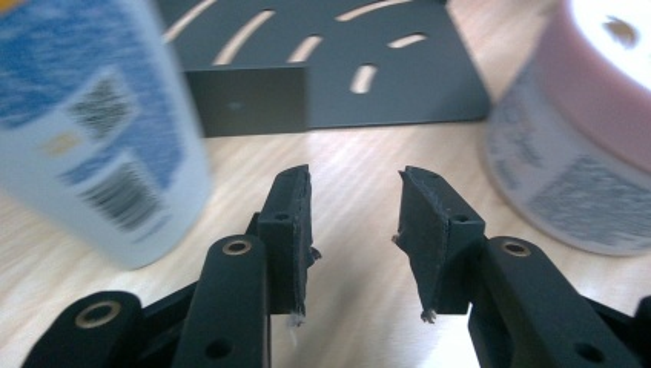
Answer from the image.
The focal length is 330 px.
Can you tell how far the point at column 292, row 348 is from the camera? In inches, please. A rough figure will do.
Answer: 5 inches, roughly.
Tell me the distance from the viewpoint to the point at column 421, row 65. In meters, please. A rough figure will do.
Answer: About 0.19 meters.
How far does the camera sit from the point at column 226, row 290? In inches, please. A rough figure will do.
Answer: It's roughly 2 inches from the lens.
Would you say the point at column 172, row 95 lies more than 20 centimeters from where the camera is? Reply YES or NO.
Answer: NO
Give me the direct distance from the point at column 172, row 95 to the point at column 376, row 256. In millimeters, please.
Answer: I get 94 millimeters.
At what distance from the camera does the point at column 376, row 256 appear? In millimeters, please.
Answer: It's roughly 134 millimeters from the lens.
